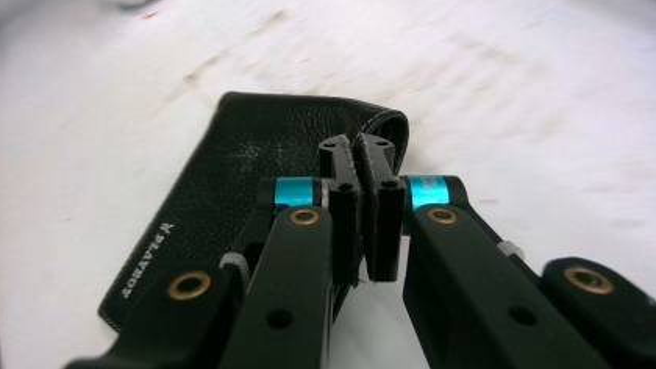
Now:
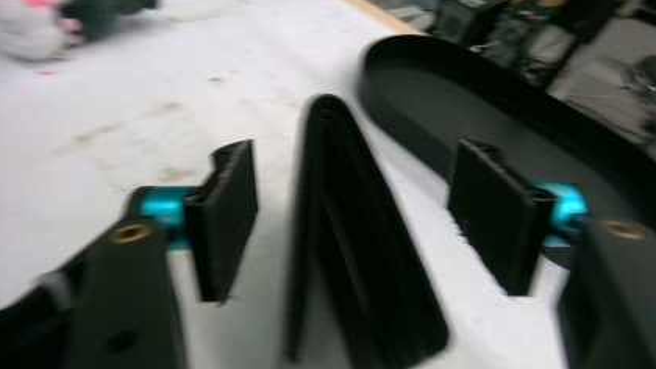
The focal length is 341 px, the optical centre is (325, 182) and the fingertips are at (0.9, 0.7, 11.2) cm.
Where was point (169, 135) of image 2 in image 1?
[281, 52]
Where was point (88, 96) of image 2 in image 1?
[190, 28]
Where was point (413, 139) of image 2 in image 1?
out of view
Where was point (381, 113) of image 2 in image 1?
out of view
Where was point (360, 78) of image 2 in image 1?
out of view
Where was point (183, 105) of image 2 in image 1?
[291, 12]
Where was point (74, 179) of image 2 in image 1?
[189, 124]
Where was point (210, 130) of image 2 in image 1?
[327, 35]
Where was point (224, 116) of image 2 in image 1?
[342, 13]
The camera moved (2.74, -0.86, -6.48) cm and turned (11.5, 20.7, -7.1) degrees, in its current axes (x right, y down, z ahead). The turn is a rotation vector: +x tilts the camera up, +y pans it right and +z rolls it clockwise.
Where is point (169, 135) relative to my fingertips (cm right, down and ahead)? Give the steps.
In image 1: (281, 52)
Lens distortion: small
With the camera's turn undone = (281, 52) rotated by (-11.5, -20.7, 7.1) degrees = (164, 104)
Parallax in y = 104 - 135 = -31 px
Pixels from centre = 104 - 182 = -78 px
Depth = (focal length * move down - pixels from centre * move ahead) / parallax = (341 * (-0.86) - (-78) * (-6.48)) / (-31) = (-293.26 - 505.44) / (-31) = -798.7 / (-31) = 25.8 cm
Right of the camera: about -11.9 cm
Down from the camera: about -3.6 cm
Offset = (right, down, depth) - fingertips = (-11.9, -3.6, 25.8) - (0.9, 0.7, 11.2) = (-12.8, -4.3, 14.6) cm
Between the fingers? no
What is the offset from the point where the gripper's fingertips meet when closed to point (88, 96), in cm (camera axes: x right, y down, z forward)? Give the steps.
In image 1: (190, 28)
Lens distortion: small
With the camera's turn undone = (190, 28) rotated by (-11.5, -20.7, 7.1) degrees = (57, 55)
Parallax in y = 55 - 96 = -41 px
Pixels from centre = 55 - 182 = -127 px
Depth = (focal length * move down - pixels from centre * move ahead) / parallax = (341 * (-0.86) - (-127) * (-6.48)) / (-41) = (-293.26 - 822.96) / (-41) = -1116.22 / (-41) = 27.2 cm
Right of the camera: about -19.2 cm
Down from the camera: about -7.0 cm
Offset = (right, down, depth) - fingertips = (-19.2, -7.0, 27.2) - (0.9, 0.7, 11.2) = (-20.1, -7.7, 16.0) cm
Between the fingers? no
